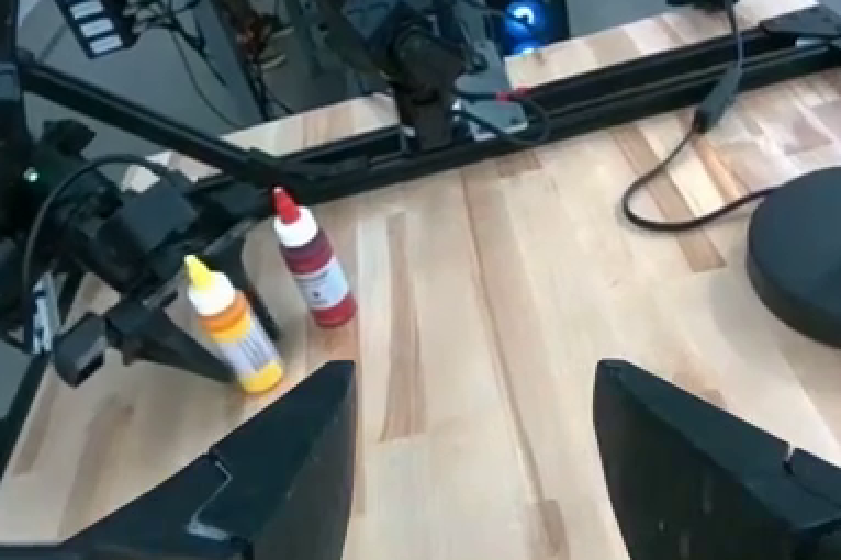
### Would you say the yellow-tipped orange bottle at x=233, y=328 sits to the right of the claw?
No

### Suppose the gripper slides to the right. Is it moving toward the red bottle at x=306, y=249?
No

